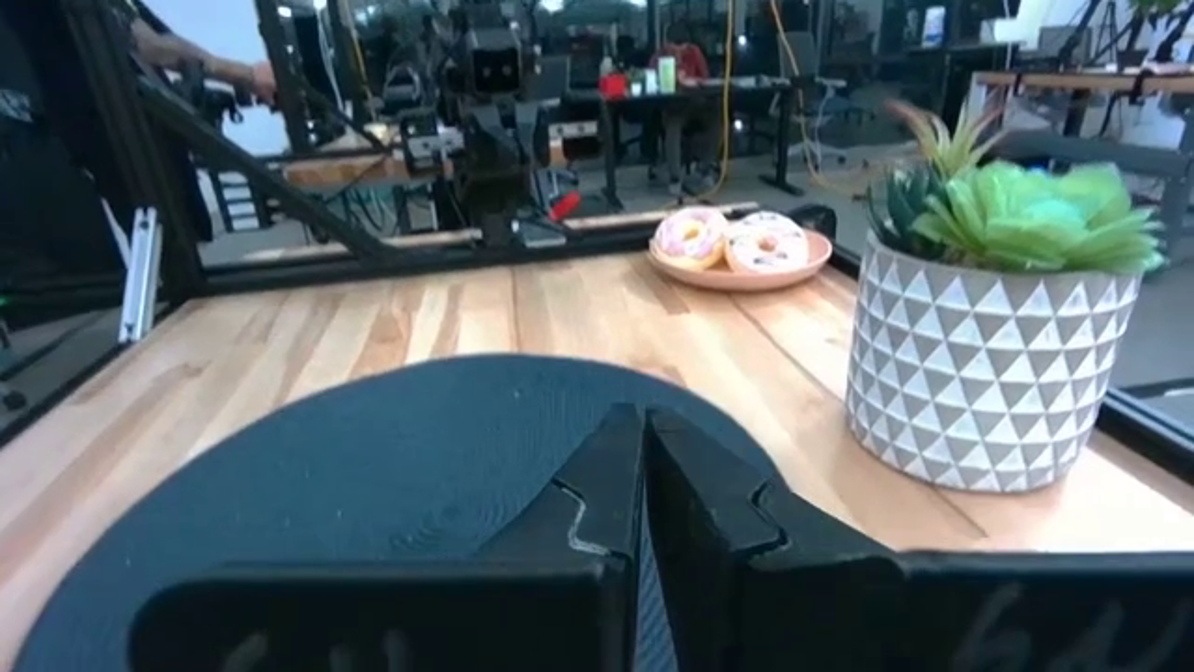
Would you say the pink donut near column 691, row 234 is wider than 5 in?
nope
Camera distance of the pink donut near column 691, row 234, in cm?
66.5 cm
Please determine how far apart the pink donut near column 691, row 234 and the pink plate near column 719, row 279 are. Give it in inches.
3.2 in
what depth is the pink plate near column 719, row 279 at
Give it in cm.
60.7 cm
